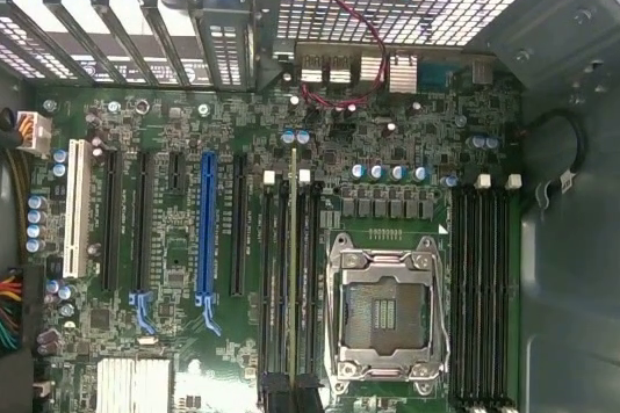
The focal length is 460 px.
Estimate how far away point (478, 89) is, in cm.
29.4
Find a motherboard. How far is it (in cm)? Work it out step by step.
Position in the image: (250, 236)
Endpoints: (48, 280), (517, 265)
Size in pixels = √((517 - 48)² + (280 - 265)²) = 469 px
Physical size ≈ 30.3 cm
Distance = focal length × physical size / size in pixels = 460 × 30.3 / 469 = 29.7 cm
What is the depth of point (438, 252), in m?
0.30
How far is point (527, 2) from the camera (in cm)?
20.9
